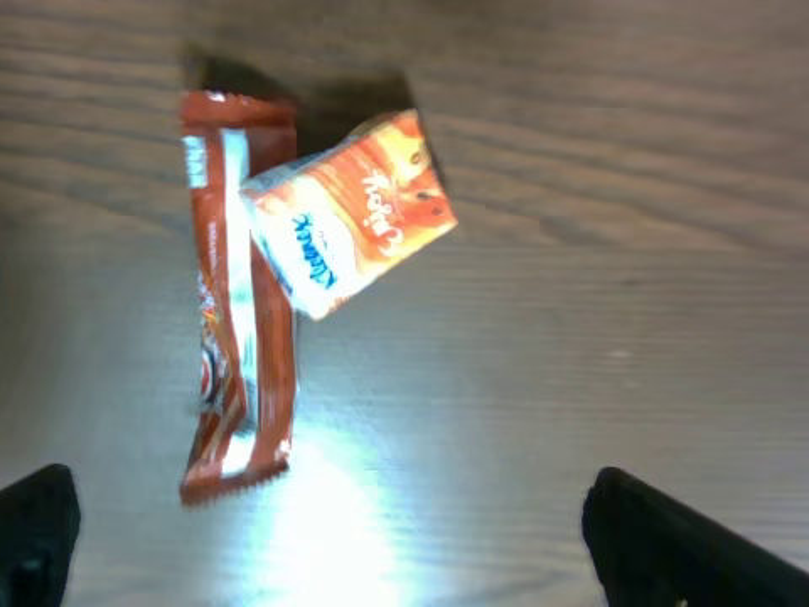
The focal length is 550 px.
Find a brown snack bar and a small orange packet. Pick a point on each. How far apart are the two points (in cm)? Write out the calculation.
Brown snack bar: pixel (240, 137), depth ≈ 21.0 cm
Small orange packet: pixel (348, 208), depth ≈ 19.7 cm
Offset across the image ≈ 5.0 cm
Depth offset = 21.0 - 19.7 = 1.3 cm
Total distance = √(offset across the image² + depth offset²) = √(5.0² + 1.3²) = 5.2 cm
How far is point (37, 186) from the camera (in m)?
0.23
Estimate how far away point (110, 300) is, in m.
0.25
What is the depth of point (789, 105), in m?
0.24
